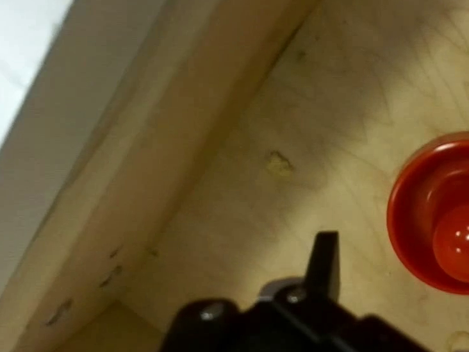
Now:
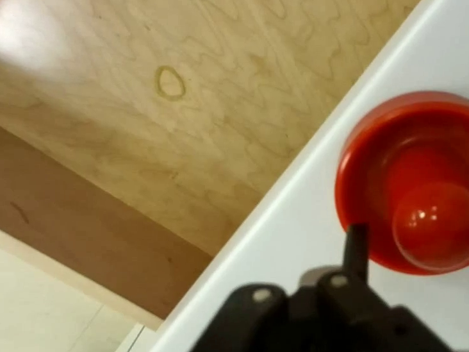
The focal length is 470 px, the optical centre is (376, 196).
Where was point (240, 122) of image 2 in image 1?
out of view
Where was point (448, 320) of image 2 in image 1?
out of view
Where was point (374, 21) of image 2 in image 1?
out of view
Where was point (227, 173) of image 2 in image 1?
out of view
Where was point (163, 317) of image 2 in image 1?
out of view
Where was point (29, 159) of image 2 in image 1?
out of view
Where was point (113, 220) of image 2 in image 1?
out of view
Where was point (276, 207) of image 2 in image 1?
out of view
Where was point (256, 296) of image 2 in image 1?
on the gripper
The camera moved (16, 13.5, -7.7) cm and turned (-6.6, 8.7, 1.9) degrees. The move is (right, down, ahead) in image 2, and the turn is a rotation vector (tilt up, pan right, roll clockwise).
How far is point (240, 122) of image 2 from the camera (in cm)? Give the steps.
Match in image 1: out of view, so can't triangulate
Estimated depth ≈ 35.6 cm
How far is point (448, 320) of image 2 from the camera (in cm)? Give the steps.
Match in image 1: out of view, so can't triangulate
Estimated depth ≈ 23.1 cm
